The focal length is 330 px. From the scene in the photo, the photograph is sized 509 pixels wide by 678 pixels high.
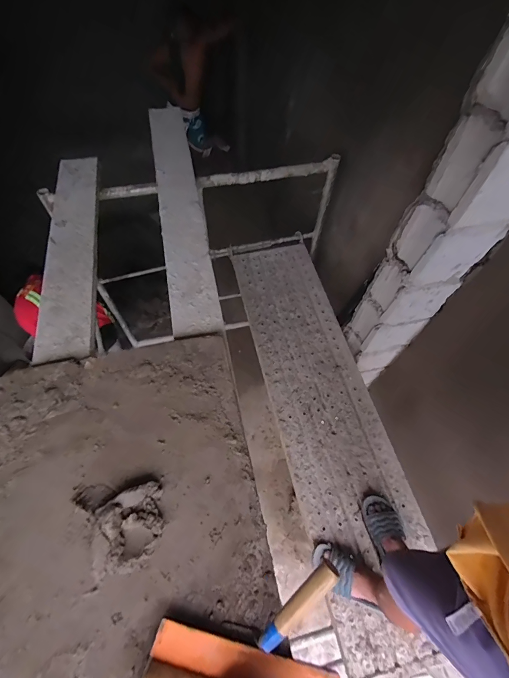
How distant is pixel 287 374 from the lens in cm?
140.3

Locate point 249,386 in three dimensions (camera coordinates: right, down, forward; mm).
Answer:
(-35, 366, 2541)

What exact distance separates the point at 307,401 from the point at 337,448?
8.29 inches

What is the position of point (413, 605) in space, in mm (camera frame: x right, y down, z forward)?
(284, 476, 584)

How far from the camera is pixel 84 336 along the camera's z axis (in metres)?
0.944

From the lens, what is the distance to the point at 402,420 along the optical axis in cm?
145.8

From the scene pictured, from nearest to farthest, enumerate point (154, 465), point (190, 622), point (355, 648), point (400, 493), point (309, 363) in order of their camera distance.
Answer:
point (190, 622)
point (154, 465)
point (355, 648)
point (400, 493)
point (309, 363)

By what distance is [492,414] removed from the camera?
131.9 centimetres

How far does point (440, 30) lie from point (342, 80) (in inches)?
13.34

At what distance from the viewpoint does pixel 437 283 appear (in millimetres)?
1011

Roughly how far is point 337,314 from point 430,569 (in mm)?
1273

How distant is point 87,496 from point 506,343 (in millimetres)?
1444

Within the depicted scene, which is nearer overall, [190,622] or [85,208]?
[190,622]

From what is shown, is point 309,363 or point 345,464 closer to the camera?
point 345,464

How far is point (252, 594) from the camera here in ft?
2.094

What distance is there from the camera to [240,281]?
1712 mm

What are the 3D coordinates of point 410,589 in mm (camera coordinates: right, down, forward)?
(287, 461, 600)

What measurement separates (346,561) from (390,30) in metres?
1.476

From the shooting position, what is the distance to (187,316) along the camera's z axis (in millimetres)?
989

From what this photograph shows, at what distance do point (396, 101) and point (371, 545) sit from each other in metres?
1.410

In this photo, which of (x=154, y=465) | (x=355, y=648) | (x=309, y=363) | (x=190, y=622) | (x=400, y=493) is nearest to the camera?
(x=190, y=622)

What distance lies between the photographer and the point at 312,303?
1.580m

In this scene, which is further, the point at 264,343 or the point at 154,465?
the point at 264,343
